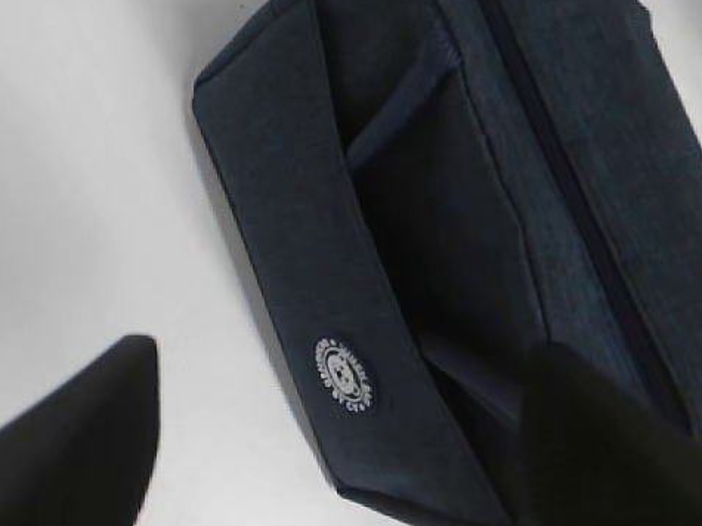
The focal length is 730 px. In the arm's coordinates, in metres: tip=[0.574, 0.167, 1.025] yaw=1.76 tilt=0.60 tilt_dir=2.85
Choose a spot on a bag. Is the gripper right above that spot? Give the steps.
Bag: pixel (393, 164)
Going straight down, the gripper lands at: (178, 319)
Error right in the image ≈ 0.057 m
Error up in the image ≈ 0.058 m
Image right, in the arm's axes = (cos(yaw), sin(yaw)) = (cos(1.76), sin(1.76)) = (-0.188, 0.982)
Image up, in the arm's axes = (-sin(yaw), cos(yaw)) = (-0.982, -0.188)
Move = error right × image right + error up × image up = 0.057 × (-0.188, 0.982) + 0.058 × (-0.982, -0.188) = (-0.068, 0.045) m
New position = tip + move = (0.574, 0.167) + (-0.068, 0.045) = (0.506, 0.212) m
Length of the move = √((-0.068)² + 0.045²) = 0.082 m
Lined up (within 0.02 m)? 0.082 ≥ 0.02, so no
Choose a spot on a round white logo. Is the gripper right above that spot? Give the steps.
Round white logo: pixel (340, 368)
Going straight down, the gripper lands at: (178, 319)
Error right in the image ≈ 0.066 m
Error up in the image ≈ -0.020 m
Image right, in the arm's axes = (cos(yaw), sin(yaw)) = (cos(1.76), sin(1.76)) = (-0.188, 0.982)
Image up, in the arm's axes = (-sin(yaw), cos(yaw)) = (-0.982, -0.188)
Move = error right × image right + error up × image up = 0.066 × (-0.188, 0.982) + (-0.020) × (-0.982, -0.188) = (0.007, 0.069) m
New position = tip + move = (0.574, 0.167) + (0.007, 0.069) = (0.581, 0.236) m
Length of the move = √(0.007² + 0.069²) = 0.069 m
Lined up (within 0.02 m)? 0.069 ≥ 0.02, so no
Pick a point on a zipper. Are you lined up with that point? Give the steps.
Zipper: pixel (659, 383)
Going straight down, the gripper lands at: (178, 319)
Error right in the image ≈ 0.136 m
Error up in the image ≈ -0.015 m
Image right, in the arm's axes = (cos(yaw), sin(yaw)) = (cos(1.76), sin(1.76)) = (-0.188, 0.982)
Image up, in the arm's axes = (-sin(yaw), cos(yaw)) = (-0.982, -0.188)
Move = error right × image right + error up × image up = 0.136 × (-0.188, 0.982) + (-0.015) × (-0.982, -0.188) = (-0.011, 0.136) m
New position = tip + move = (0.574, 0.167) + (-0.011, 0.136) = (0.563, 0.303) m
Length of the move = √((-0.011)² + 0.136²) = 0.136 m
Lined up (within 0.02 m)? 0.136 ≥ 0.02, so no
